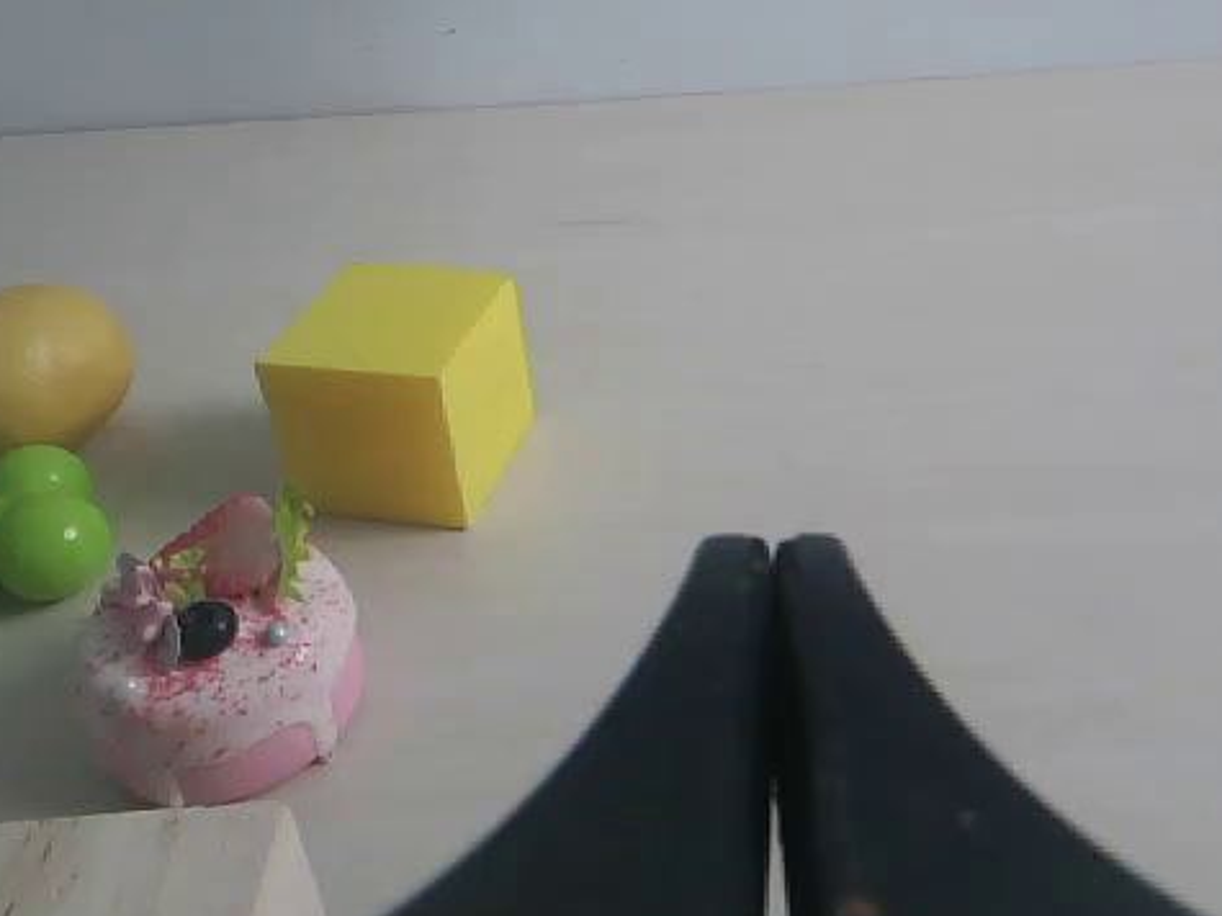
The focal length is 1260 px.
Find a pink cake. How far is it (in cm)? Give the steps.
Pixel: (222, 677)
Opposite edges: (162, 548), (280, 783)
Span in the image = sqrt((280 - 162)^2 + (783 - 548)^2) = 263 px
Physical span: about 6.4 cm
Depth = focal length * physical span / span in the image = 1260 * 6.4 / 263 = 30.7 cm
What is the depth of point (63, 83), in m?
0.66
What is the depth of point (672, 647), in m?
0.09
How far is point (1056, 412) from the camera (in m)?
0.44
